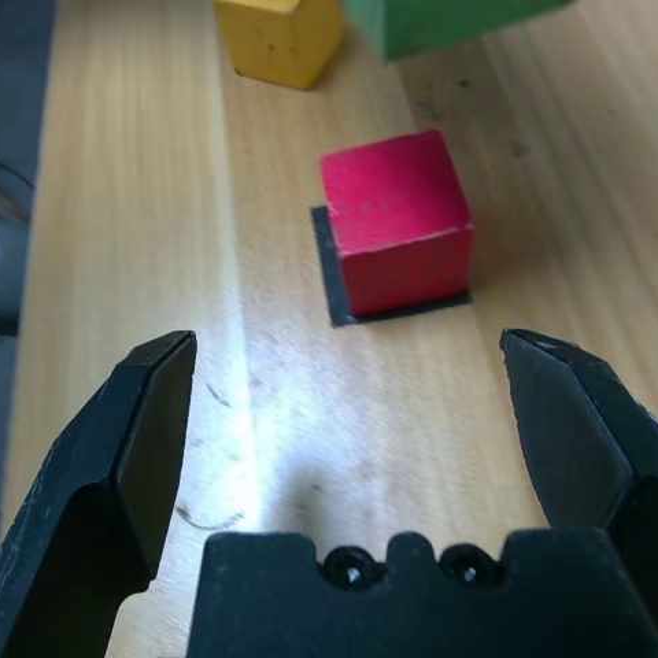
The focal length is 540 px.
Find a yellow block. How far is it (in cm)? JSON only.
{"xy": [283, 41], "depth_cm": 22.8}
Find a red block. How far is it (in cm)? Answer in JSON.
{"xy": [402, 222], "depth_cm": 16.0}
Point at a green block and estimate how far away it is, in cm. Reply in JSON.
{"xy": [402, 28], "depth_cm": 10.4}
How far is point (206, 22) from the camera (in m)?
0.28
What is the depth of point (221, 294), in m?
0.21
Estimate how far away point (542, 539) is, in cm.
6.2
